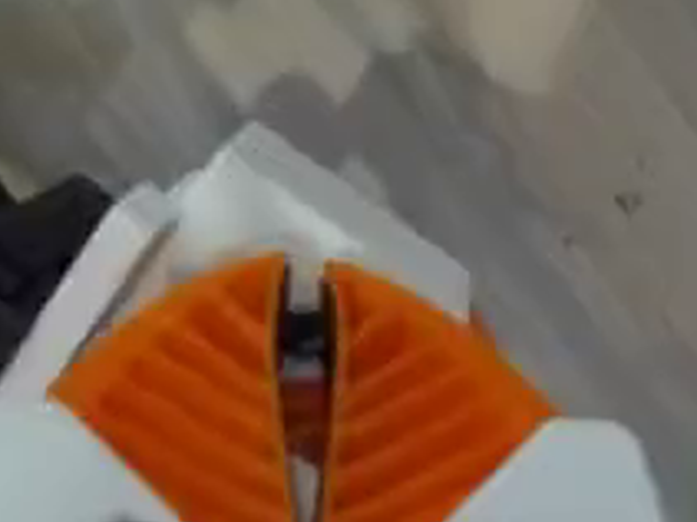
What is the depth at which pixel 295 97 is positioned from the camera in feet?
1.24

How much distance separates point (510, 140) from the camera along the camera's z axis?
0.37m

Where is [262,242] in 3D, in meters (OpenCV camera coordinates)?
(-0.015, -0.003, 0.206)

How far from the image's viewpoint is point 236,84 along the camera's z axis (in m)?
0.38

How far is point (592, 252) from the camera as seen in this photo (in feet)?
1.22

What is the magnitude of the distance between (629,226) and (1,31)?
0.21 meters

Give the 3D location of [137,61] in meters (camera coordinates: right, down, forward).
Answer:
(-0.068, -0.065, 0.385)

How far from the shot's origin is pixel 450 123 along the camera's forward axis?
36.9cm

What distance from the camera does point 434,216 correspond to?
380 millimetres

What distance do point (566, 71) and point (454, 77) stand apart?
3.3cm

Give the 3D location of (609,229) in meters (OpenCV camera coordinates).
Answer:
(0.078, -0.010, 0.368)

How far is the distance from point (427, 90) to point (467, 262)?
55 millimetres

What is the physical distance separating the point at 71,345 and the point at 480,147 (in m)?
0.20

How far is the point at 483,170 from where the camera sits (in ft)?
1.22

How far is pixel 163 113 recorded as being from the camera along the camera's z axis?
38.9 cm

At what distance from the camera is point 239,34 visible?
1.228 feet

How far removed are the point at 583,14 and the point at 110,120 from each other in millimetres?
154
